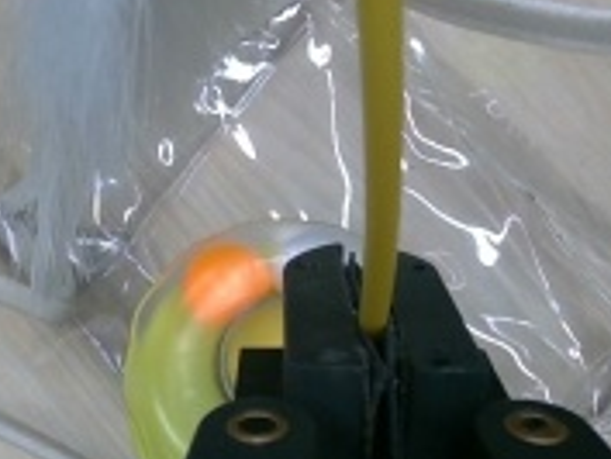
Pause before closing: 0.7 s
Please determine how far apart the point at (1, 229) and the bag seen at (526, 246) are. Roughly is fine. 23 centimetres
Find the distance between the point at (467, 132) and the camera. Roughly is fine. 35 centimetres
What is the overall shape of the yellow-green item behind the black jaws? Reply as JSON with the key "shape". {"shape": "ring"}
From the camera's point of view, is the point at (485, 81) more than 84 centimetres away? nope
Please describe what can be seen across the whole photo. Black jaws at the bottom hold a thin yellow rod that runs up out of view. Behind them are shiny clear plastic, a yellow-green ring-like item with an orange patch, and a bundle of pale translucent strands on the left. A pale surface with faint streaks lies underneath.
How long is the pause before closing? 0.7 s
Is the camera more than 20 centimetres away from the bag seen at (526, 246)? yep
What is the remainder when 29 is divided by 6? The remainder is 5
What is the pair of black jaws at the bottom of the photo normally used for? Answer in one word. Gripping
